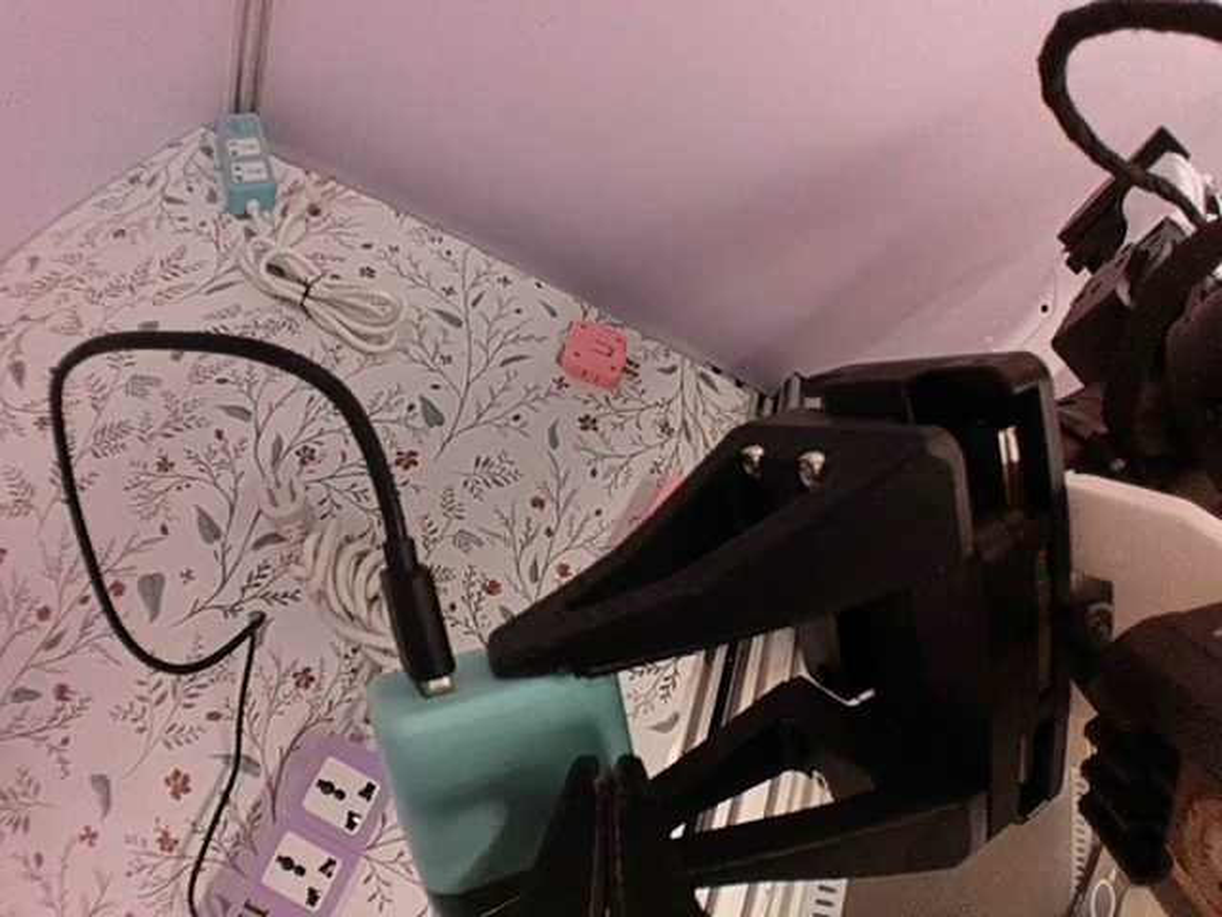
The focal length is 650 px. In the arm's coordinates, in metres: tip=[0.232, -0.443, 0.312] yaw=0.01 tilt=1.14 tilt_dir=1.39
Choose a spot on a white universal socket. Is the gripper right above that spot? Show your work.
White universal socket: pixel (302, 870)
Going straight down, the gripper lands at: (605, 786)
Gap right in the picture ~ -0.054 m
Gap up in the picture ~ -0.024 m
Picture right, in the arm's axes = (cos(yaw), sin(yaw)) = (cos(0.01), sin(0.01)) = (1.000, 0.010)
Picture up, in the arm's axes = (-sin(yaw), cos(yaw)) = (-0.010, 1.000)
Move = gap right * picture right + gap up * picture up = -0.054 * (1.000, 0.010) + (-0.024) * (-0.010, 1.000) = (-0.054, -0.025) m
Goal = tip + move = (0.232, -0.443) + (-0.054, -0.025) = (0.178, -0.468) m
Length of the move = sqrt((-0.054)**2 + (-0.025)**2) = 0.060 m
Lined up (within 0.02 m)? 0.060 >= 0.02, so no
